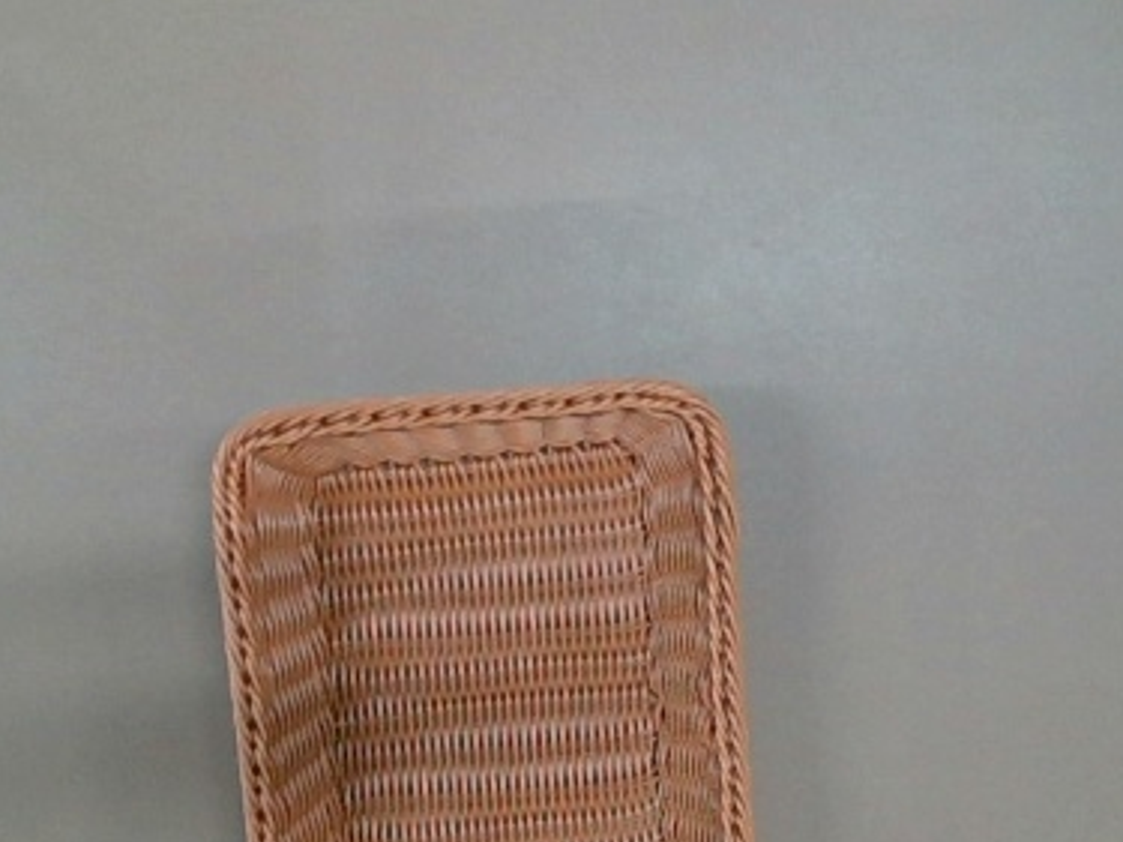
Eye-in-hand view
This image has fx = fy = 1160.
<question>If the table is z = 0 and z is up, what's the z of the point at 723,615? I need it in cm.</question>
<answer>5.9 cm</answer>
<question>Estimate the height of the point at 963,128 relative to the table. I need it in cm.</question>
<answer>0.0 cm</answer>
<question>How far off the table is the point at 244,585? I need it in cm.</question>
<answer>5.0 cm</answer>
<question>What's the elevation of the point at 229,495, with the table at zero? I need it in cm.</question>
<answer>5.1 cm</answer>
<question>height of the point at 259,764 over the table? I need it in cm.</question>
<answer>5.3 cm</answer>
